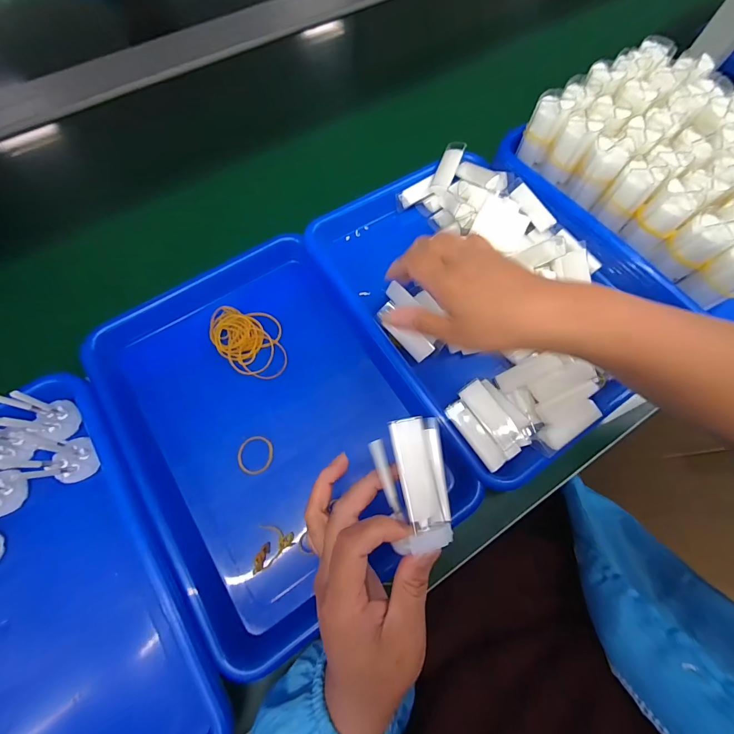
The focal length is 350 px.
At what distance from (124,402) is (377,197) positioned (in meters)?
0.339

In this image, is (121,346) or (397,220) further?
(397,220)

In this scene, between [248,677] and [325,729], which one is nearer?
[325,729]

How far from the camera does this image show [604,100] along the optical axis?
34.7 centimetres

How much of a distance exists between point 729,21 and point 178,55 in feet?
5.171

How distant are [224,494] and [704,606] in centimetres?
35.2

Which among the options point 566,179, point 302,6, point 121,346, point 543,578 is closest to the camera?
point 543,578

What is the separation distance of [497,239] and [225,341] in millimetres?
309

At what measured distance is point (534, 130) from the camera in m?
0.357

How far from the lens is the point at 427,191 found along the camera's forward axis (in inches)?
16.00

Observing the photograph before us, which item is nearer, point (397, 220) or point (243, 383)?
point (243, 383)

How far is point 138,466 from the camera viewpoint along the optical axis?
0.966 ft

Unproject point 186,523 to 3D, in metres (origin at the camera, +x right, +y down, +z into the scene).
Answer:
(-0.152, 0.132, 0.293)

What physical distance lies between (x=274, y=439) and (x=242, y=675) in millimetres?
172

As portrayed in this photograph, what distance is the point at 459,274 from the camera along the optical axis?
24.2cm

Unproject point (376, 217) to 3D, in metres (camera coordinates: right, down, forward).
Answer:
(0.011, -0.177, 0.413)

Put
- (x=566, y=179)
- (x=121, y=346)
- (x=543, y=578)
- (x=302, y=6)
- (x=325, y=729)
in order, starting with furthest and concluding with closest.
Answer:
(x=302, y=6) → (x=566, y=179) → (x=121, y=346) → (x=543, y=578) → (x=325, y=729)

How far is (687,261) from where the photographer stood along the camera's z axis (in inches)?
12.20

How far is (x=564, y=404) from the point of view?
313mm

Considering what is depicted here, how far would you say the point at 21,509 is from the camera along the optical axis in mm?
293

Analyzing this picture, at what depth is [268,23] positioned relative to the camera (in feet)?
4.604

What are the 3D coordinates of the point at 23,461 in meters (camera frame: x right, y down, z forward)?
(-0.292, 0.080, 0.295)

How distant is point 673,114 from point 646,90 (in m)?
0.036
